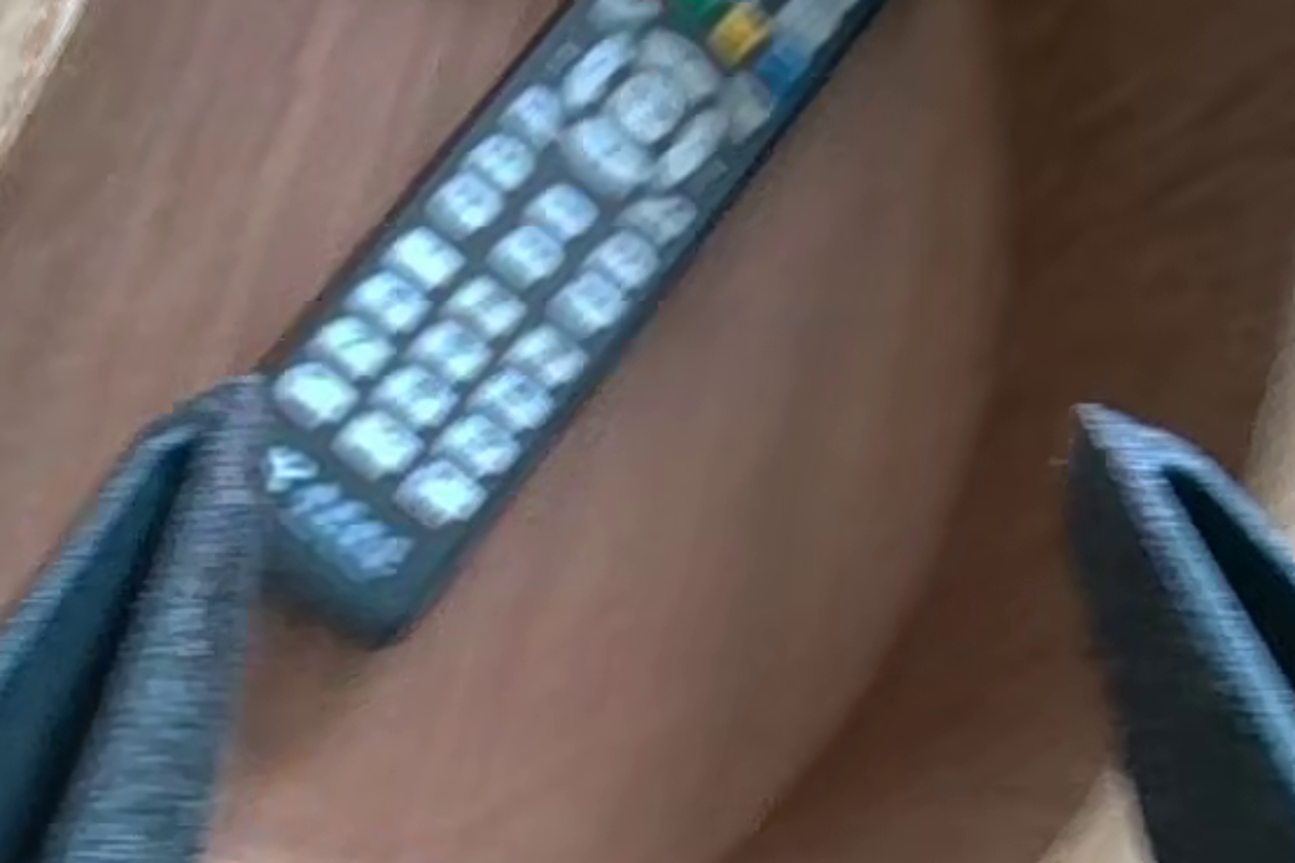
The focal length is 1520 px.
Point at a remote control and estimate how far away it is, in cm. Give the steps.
Pixel: (446, 355)
Edge pixels: (453, 138), (660, 297)
Size in pixels = √((660 − 453)² + (297 − 138)²) = 261 px
Actual size ≈ 4.9 cm
Distance = focal length × actual size / size in pixels = 1520 × 4.9 / 261 = 28.5 cm
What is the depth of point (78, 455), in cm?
29.0
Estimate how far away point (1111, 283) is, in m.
0.278
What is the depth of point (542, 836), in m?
0.297
